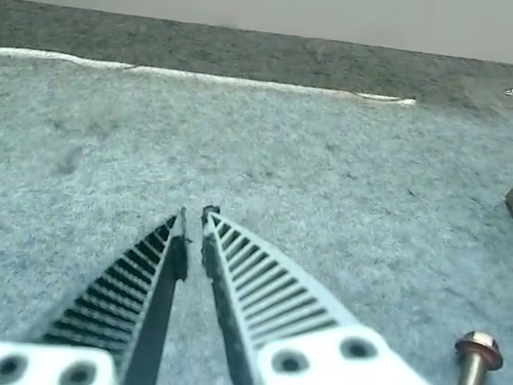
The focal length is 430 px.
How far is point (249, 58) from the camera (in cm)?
40.6
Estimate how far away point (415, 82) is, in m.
0.414
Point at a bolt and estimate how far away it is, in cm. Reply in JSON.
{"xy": [478, 349], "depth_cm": 20.6}
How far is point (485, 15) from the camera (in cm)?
43.7
